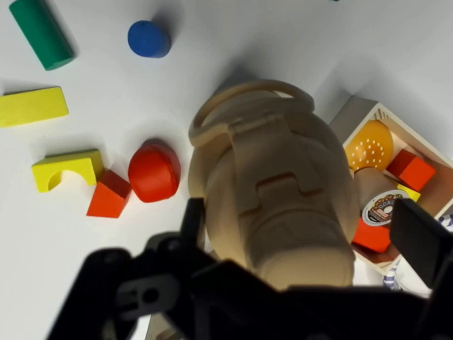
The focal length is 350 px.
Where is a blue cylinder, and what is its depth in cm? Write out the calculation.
Location: (150, 44)
Edge pixels: (149, 21), (149, 57)
Size in pixels = 57 - 21 = 36 px
True size ~ 3.1 cm
Distance from the camera = focal length * true size / size in pixels = 350 * 3.1 / 36 = 30.1 cm
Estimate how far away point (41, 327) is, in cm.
46.2
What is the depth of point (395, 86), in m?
0.381
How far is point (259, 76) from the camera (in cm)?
37.5
